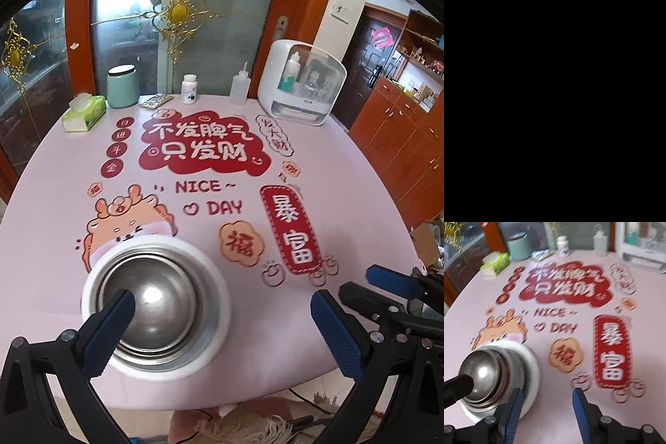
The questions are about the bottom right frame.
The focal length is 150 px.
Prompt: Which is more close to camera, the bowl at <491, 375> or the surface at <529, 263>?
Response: the bowl at <491, 375>

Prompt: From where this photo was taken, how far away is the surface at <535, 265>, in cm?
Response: 64.0 centimetres

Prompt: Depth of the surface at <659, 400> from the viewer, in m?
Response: 0.250 metres

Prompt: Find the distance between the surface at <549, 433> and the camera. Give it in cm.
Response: 24.8 centimetres

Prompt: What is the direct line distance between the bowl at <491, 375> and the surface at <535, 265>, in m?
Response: 0.560 metres

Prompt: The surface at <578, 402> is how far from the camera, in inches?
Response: 3.9 inches

